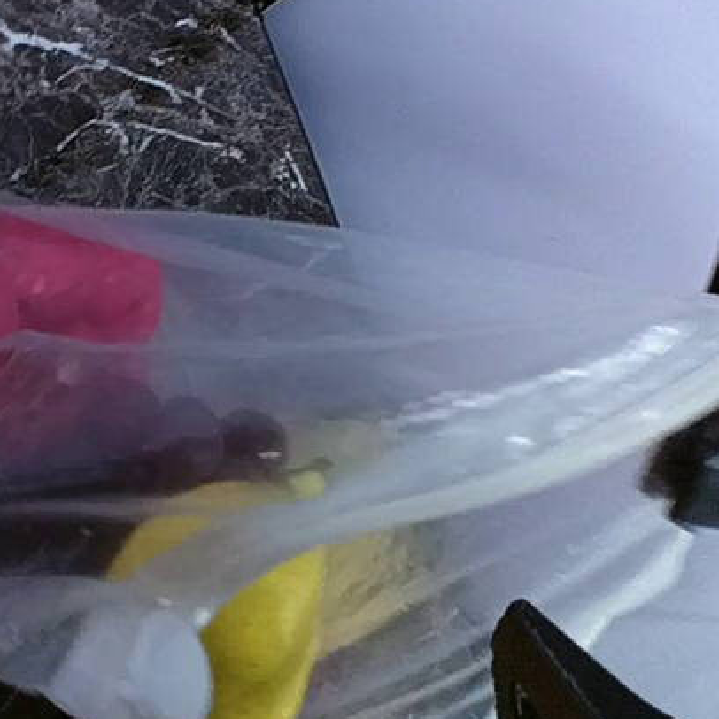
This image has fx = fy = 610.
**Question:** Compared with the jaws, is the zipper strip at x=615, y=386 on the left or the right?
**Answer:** right

